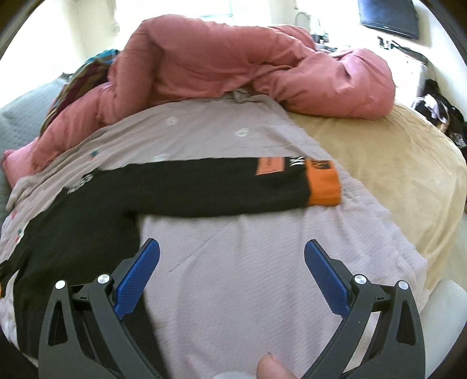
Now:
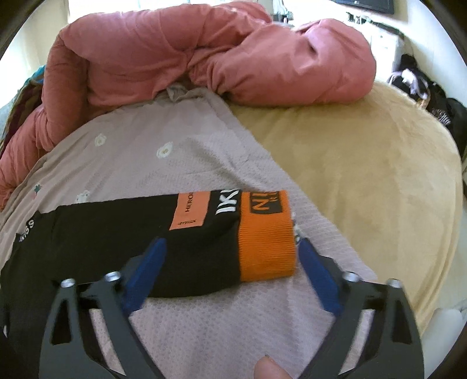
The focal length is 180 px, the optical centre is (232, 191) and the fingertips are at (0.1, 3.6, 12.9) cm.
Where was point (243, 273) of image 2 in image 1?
[311, 195]
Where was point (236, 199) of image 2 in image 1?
[303, 159]
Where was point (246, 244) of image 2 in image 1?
[312, 180]
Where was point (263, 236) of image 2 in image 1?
[321, 178]
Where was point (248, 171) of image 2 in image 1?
[307, 149]
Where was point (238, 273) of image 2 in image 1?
[307, 194]
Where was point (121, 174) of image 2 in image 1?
[202, 144]
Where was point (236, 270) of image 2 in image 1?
[307, 192]
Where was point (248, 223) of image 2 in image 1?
[311, 171]
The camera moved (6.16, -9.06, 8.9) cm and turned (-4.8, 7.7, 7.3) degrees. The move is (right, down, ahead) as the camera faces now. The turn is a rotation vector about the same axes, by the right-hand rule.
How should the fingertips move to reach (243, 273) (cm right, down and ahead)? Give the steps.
Match in image 1: (311, 195)
Lens distortion: small
Without the rotation = (311, 195) rotated by (4.8, -7.7, -7.3) degrees = (283, 172)
Parallax in y = 172 - 273 = -101 px
Pixels from centre = 172 - 191 = -19 px
Depth = (focal length · move down - pixels from centre · move ahead) / parallax = (180 · (-9.06) - (-19) · 8.9) / (-101) = (-1630.8 - (-169.1)) / (-101) = -1461.7 / (-101) = 14.5 cm
Right of the camera ≈ 1.0 cm
Down from the camera ≈ 7.1 cm
From the fingertips = (right, down, depth) - fingertips = (1.0, 7.1, 14.5) - (0.1, 3.6, 12.9) = (0.9, 3.5, 1.6) cm
Between the fingers? no
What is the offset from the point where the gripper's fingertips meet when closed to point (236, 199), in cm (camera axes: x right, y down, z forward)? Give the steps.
Match in image 1: (303, 159)
Lens distortion: too large to triangulate
Depth ≈ 17.9 cm
Right of the camera = (x - centre x) · depth / focal length = (236 - 232) · 17.9 / 180 = 0.4 cm
Down from the camera = (y - centre y) · depth / focal length = (199 - 191) · 17.9 / 180 = 0.8 cm
From the fingertips = (right, down, depth) - fingertips = (0.4, 0.8, 17.9) - (0.1, 3.6, 12.9) = (0.3, -2.8, 5.0) cm
Between the fingers? no
